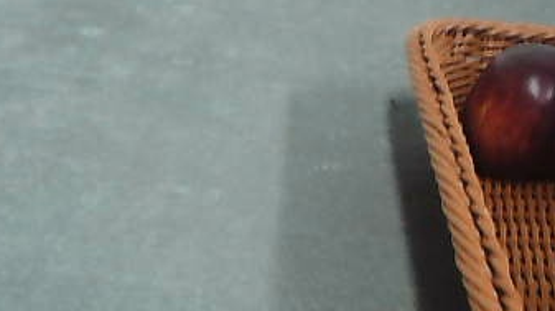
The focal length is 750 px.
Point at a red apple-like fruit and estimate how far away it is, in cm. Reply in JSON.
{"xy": [529, 112], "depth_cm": 35.2}
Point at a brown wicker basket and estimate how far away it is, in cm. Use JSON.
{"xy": [544, 255], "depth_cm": 33.1}
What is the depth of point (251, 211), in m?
0.360
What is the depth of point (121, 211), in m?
0.351
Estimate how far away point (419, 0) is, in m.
0.641
